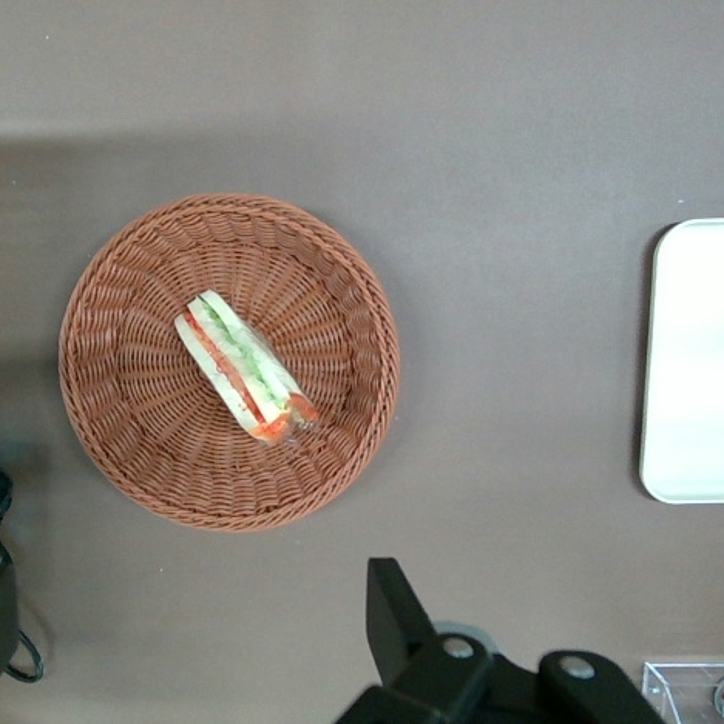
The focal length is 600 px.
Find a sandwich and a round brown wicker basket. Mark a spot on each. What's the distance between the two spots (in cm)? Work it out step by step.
Sandwich: pixel (241, 369), depth ≈ 46.1 cm
Round brown wicker basket: pixel (124, 433), depth ≈ 55.5 cm
Gap in the image plane ≈ 13.0 cm
Depth gap = 55.5 - 46.1 = 9.4 cm
Total distance = √(gap in the image plane² + depth gap²) = √(13.0² + 9.4²) = 16.0 cm
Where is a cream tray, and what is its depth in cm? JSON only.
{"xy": [707, 369], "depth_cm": 55.4}
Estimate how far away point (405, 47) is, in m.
0.52
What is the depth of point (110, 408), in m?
0.55
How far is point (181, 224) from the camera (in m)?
0.50
